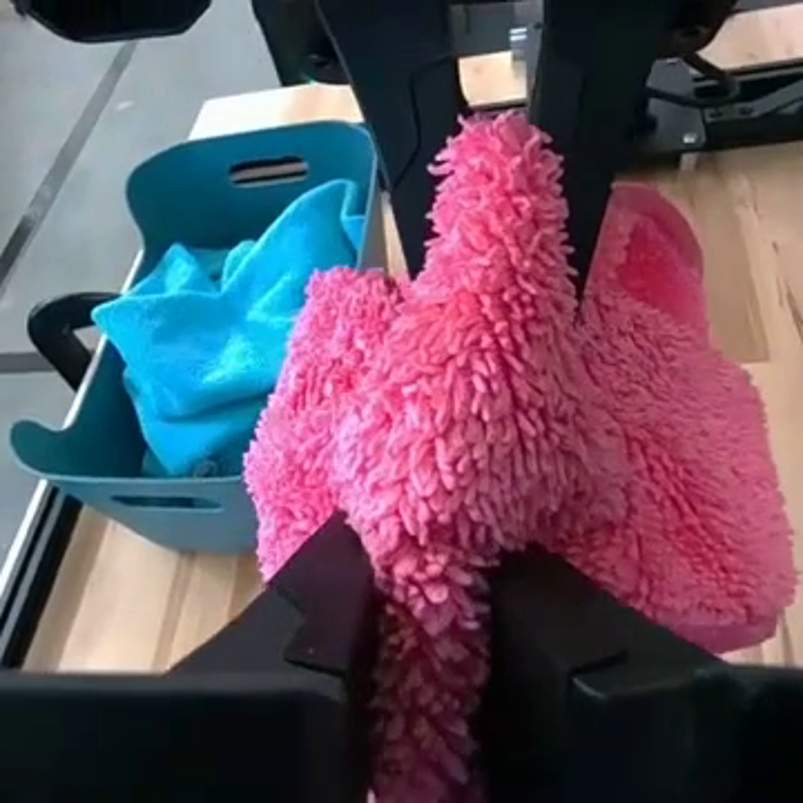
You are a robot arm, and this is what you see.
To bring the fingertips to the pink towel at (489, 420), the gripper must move 0.6 centimetres to the right, 2.6 centimetres up and 1.9 centimetres back.
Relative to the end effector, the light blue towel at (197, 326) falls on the left.
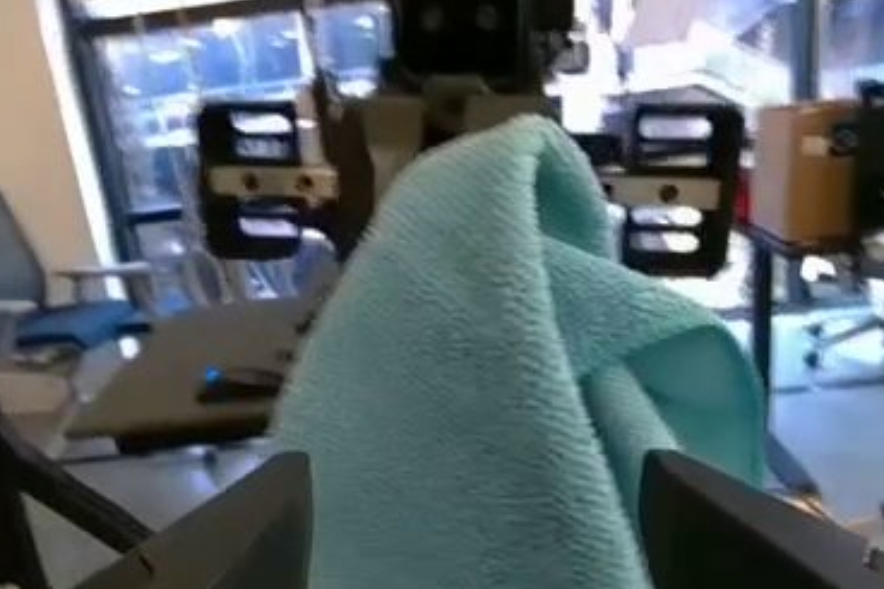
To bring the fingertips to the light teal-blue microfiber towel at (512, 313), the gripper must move 0.7 centimetres to the right, 1.4 centimetres up and 3.4 centimetres forward.
